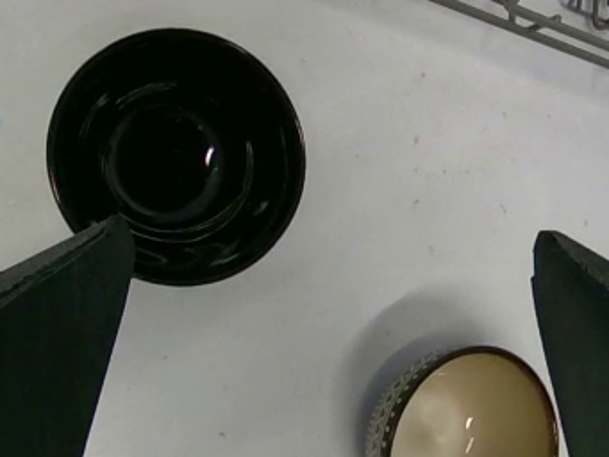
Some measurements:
finger-to-brown bowl at (461,448) gap ... 0.311 meters
forward gap from the fingertips along the approach axis to the black bowl at (175,132) ... 0.148 meters
L/R of the black bowl at (175,132) w.r.t. gripper ... Left
